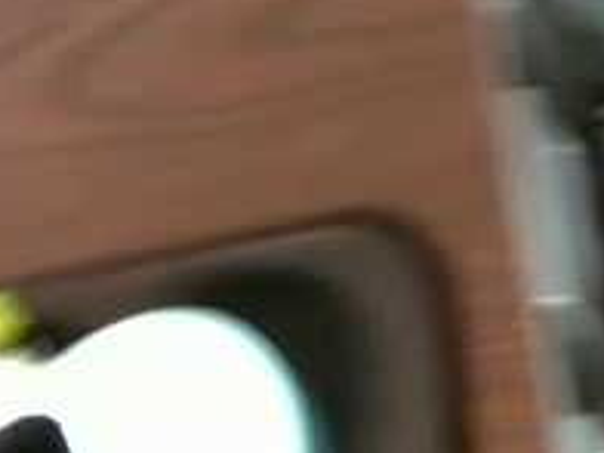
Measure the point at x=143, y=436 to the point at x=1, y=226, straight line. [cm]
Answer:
About 14.6 cm, straight-line.
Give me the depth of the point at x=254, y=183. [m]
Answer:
0.450 m from the camera.
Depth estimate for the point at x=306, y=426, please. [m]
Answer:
Estimated at 0.360 m.
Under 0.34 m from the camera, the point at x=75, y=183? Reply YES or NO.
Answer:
NO.
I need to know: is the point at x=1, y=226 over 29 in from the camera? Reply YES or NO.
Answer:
NO.
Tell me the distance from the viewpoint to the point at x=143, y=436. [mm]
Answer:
Maybe 412 mm.
